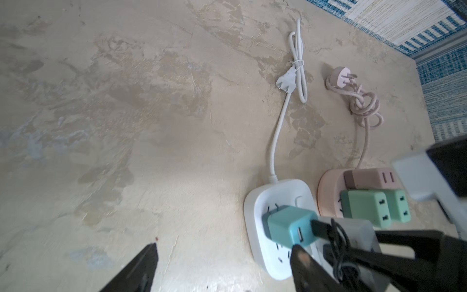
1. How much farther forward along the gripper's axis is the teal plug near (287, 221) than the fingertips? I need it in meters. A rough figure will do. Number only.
0.05
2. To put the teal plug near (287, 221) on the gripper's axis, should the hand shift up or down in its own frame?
down
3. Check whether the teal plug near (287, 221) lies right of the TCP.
Yes
